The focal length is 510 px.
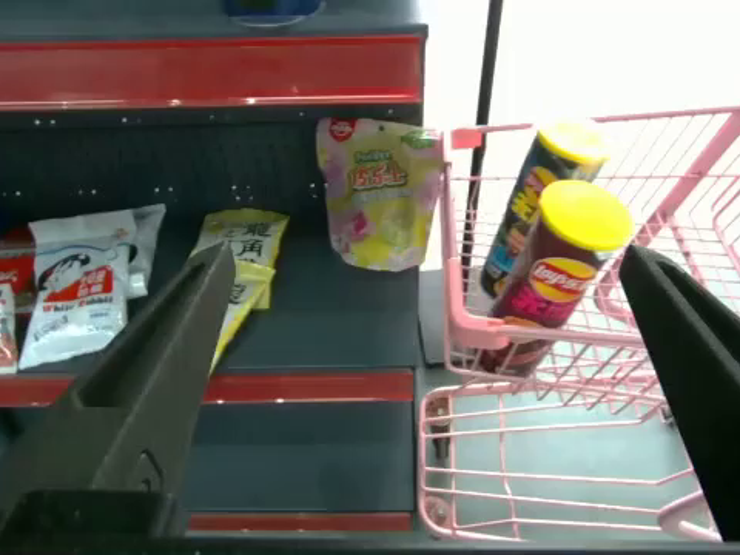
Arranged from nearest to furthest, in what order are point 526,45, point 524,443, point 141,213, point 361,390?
point 361,390
point 141,213
point 524,443
point 526,45

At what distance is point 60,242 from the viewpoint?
28.80 inches

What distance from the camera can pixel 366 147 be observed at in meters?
0.665

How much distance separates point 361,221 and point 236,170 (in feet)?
0.699

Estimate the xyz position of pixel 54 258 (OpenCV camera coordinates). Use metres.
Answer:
(-0.438, -0.027, 0.712)

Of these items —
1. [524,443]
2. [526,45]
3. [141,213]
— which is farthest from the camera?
[526,45]

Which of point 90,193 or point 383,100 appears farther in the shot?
point 90,193

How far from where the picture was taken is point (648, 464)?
1.078 metres

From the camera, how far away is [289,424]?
3.287 ft

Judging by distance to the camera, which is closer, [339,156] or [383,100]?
[383,100]

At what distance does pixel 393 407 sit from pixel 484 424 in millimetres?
257

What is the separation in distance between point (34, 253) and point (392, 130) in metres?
0.530

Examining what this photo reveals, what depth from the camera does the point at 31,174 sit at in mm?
774

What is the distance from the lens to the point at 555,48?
238.7cm

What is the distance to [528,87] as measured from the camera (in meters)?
2.183

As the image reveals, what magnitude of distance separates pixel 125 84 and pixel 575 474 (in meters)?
1.092

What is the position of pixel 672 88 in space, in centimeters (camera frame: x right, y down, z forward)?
(131.9, -82.4, 215.4)

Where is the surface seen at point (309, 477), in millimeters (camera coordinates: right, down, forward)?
(-113, 371, 940)

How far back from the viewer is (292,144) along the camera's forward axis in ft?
2.388

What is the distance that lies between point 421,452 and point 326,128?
0.620m

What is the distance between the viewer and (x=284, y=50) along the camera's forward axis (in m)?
0.322

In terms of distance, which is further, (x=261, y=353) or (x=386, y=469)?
(x=386, y=469)

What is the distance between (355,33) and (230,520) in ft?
2.889
